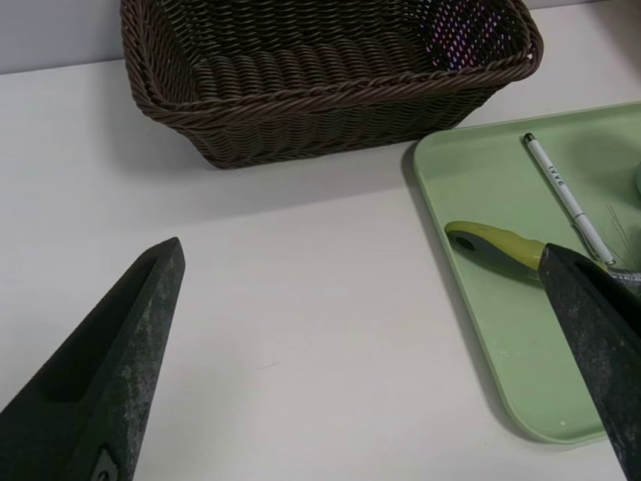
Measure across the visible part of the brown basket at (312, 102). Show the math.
Real size ≈ 26.3 cm
Edge pixels: (131, 84), (507, 84)
Apparent size = 507 - 131 = 376 px
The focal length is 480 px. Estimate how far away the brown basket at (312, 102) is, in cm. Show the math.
Distance from the camera = focal length × real size / apparent size = 480 × 26.3 / 376 = 33.6 cm
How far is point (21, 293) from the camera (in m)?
0.36
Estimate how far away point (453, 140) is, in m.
0.43
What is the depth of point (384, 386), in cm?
32.7
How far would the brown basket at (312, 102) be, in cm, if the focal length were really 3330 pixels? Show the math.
Distance from the camera = focal length × real size / apparent size = 3330 × 26.3 / 376 = 232.9 cm
